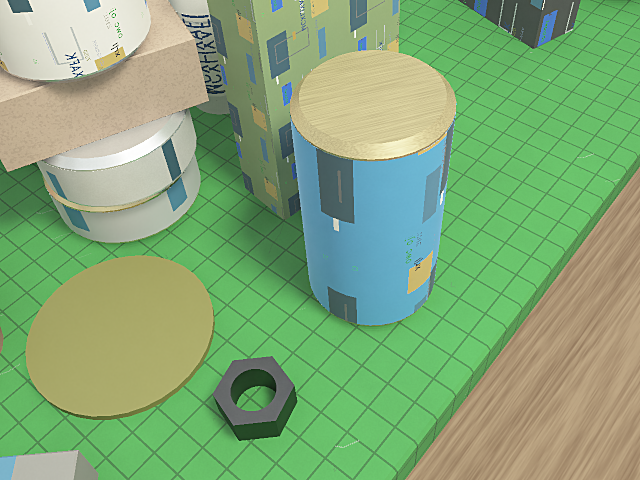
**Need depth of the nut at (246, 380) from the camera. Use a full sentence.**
Along the camera's viewing axis, the nut at (246, 380) is 0.314 meters out.

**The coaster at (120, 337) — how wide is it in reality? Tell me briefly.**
The breadth of the coaster at (120, 337) is about 0.094 meters.

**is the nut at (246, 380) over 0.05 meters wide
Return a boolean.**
false

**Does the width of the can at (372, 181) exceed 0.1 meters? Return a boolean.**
false

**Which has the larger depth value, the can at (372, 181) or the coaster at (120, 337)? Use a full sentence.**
Of the can at (372, 181) and the coaster at (120, 337), the more distant from the viewpoint is the coaster.

